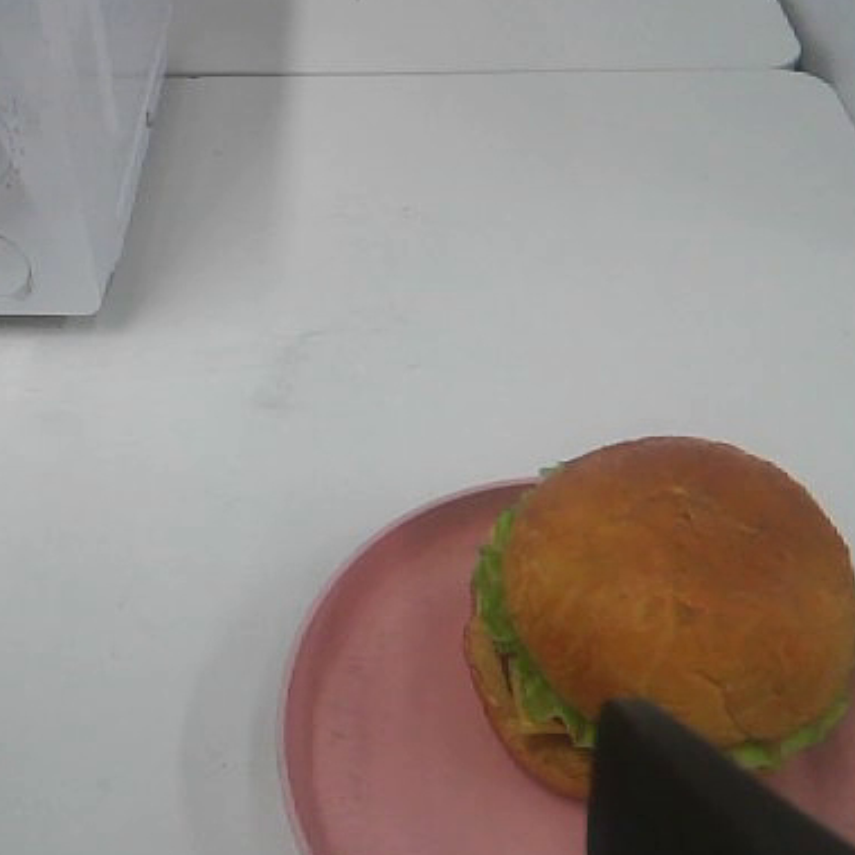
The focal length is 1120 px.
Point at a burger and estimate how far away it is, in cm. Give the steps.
Position in the image: (669, 572)
Edges: (466, 641), (853, 580)
Size in pixels = sqrt((853 - 466)^2 + (641 - 580)^2) = 392 px
Actual size: about 11.4 cm
Depth = focal length * actual size / size in pixels = 1120 * 11.4 / 392 = 32.6 cm
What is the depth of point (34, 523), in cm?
46.4
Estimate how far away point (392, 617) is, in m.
0.407
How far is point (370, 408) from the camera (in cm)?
50.1
